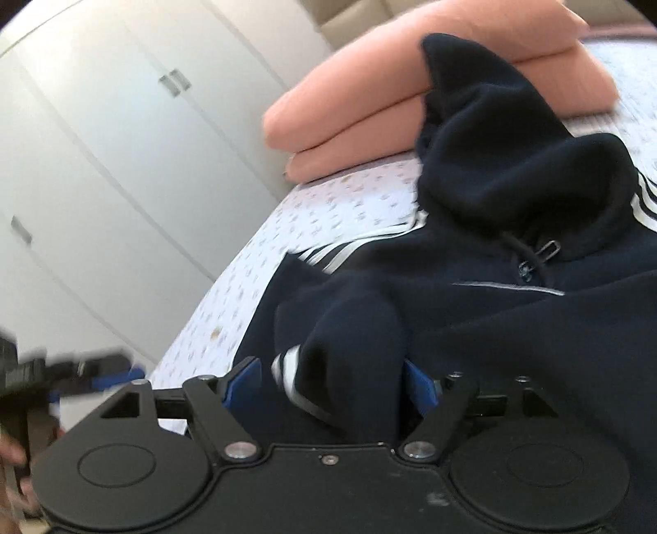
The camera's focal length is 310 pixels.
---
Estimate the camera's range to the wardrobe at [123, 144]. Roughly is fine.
about 36 inches
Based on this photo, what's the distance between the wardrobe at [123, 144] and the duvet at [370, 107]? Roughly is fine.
about 41 inches
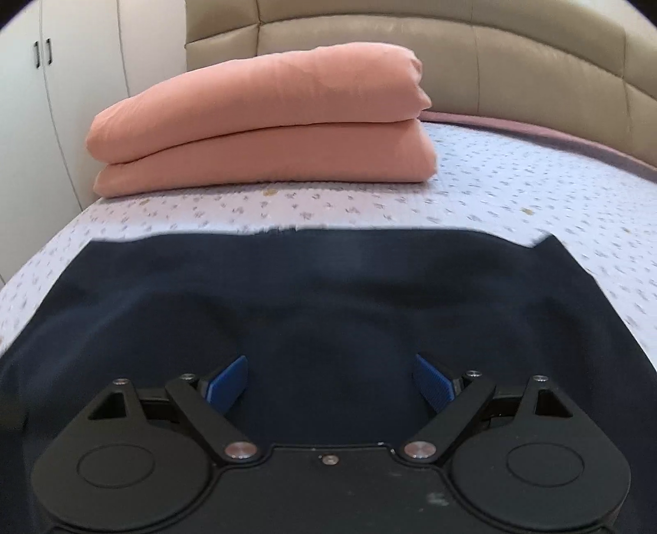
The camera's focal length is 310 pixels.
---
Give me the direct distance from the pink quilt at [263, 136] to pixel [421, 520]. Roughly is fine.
about 18 inches
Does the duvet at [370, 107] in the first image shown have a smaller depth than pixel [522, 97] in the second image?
yep
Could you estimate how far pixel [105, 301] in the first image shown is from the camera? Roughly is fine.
about 37 inches
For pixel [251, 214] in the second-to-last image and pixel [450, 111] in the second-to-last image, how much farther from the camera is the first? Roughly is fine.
about 43 inches
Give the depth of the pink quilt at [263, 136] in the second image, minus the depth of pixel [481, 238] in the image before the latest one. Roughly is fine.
8 inches
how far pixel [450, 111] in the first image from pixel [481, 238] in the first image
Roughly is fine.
about 6 inches
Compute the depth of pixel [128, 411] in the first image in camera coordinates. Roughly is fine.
about 3 inches
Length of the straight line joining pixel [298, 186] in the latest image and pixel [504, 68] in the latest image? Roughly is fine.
about 32 inches
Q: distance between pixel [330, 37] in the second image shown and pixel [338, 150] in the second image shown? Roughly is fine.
about 25 inches
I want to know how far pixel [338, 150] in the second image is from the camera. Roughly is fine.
about 16 inches
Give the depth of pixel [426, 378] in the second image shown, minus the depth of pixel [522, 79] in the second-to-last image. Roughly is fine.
-4 inches
